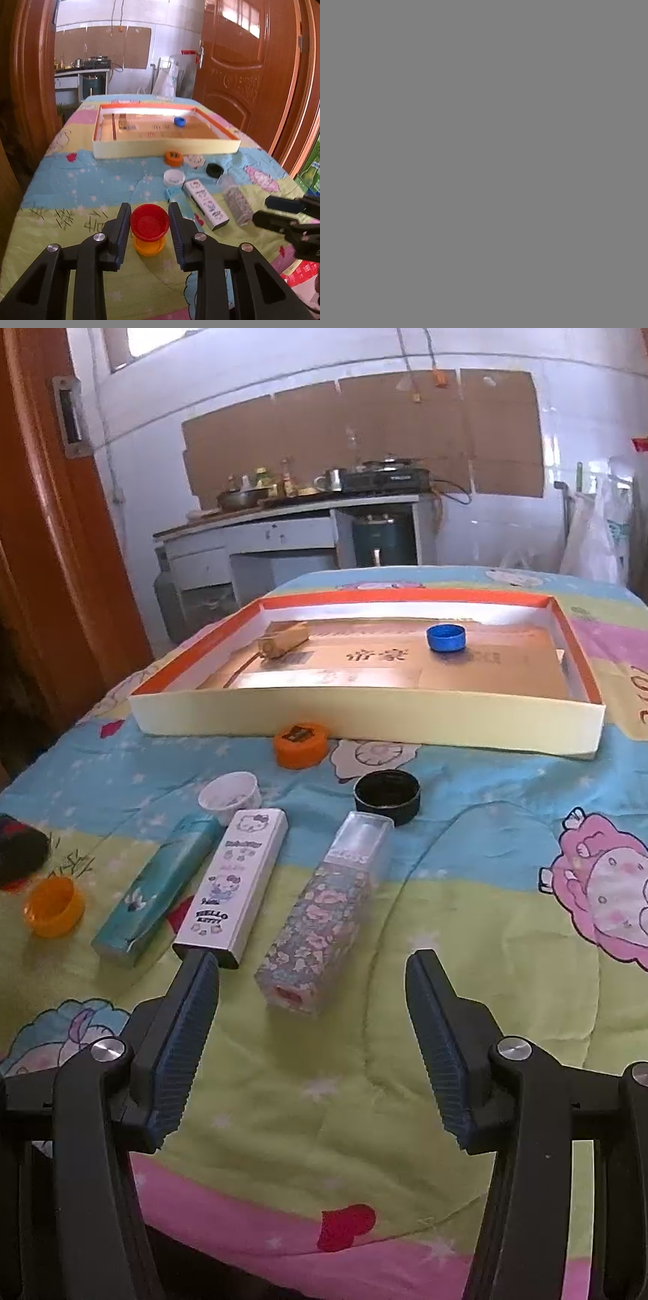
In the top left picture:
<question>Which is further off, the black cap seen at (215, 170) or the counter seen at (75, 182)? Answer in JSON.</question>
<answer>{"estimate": "black cap"}</answer>
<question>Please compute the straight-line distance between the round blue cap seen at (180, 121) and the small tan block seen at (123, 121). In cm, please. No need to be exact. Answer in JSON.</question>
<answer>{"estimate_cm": 14}</answer>
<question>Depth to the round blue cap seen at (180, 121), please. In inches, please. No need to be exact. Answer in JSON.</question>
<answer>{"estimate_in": 15}</answer>
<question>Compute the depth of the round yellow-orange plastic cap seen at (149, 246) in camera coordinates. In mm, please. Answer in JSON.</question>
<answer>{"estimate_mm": 131}</answer>
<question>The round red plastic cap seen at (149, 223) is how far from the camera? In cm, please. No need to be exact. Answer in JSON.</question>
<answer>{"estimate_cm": 11}</answer>
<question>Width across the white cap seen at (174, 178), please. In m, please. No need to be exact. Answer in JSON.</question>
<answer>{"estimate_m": 0.03}</answer>
